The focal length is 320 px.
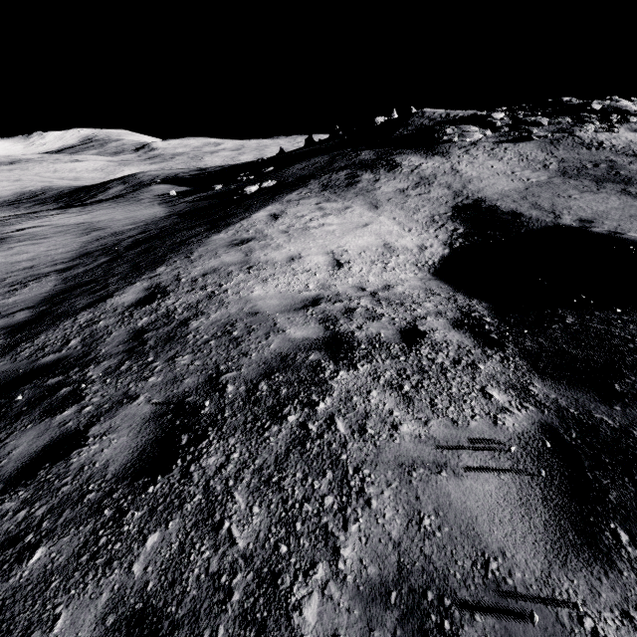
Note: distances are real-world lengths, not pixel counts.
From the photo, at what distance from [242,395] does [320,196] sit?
12.1 meters

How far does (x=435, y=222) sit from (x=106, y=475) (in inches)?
446

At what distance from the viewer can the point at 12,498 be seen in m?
2.44

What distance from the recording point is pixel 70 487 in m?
2.46

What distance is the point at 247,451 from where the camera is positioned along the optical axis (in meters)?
2.59

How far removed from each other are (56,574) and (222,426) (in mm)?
1322

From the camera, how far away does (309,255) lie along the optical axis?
7.86 metres

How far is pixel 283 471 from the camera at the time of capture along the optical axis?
2377mm

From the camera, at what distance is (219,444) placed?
8.82 feet

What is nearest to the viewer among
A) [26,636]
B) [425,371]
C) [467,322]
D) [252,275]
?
[26,636]

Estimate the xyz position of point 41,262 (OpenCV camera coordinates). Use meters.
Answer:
(-8.79, -1.78, 10.10)

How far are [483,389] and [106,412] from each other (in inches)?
151

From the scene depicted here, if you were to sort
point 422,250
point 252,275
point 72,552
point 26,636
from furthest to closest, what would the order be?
1. point 422,250
2. point 252,275
3. point 72,552
4. point 26,636

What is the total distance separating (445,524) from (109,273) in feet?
28.9

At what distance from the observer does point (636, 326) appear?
421cm

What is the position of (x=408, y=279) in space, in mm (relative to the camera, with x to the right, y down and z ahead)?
(2124, -927, 7512)

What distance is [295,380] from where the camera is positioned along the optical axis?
3.38m

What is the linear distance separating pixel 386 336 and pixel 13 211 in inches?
3008

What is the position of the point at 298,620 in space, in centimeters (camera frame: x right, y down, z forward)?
(-10, 150, 158)

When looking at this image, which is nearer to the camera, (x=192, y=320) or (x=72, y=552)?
(x=72, y=552)

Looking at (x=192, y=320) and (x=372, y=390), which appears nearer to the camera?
(x=372, y=390)

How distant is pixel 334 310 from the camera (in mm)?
5309
